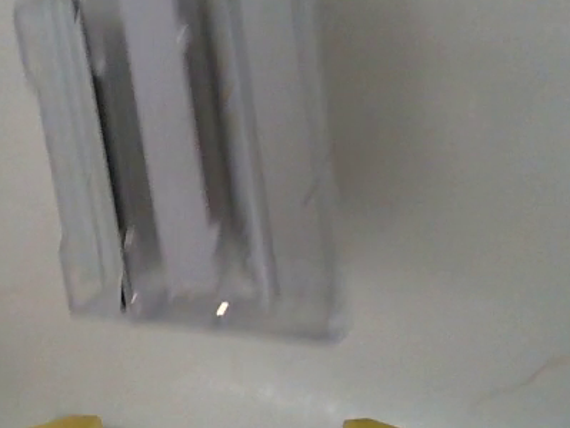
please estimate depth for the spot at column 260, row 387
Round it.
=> 21 centimeters
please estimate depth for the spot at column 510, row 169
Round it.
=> 17 centimeters
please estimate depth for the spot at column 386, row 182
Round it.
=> 18 centimeters
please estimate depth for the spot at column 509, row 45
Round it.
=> 17 centimeters
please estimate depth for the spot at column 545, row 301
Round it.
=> 17 centimeters
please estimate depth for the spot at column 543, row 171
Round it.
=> 17 centimeters
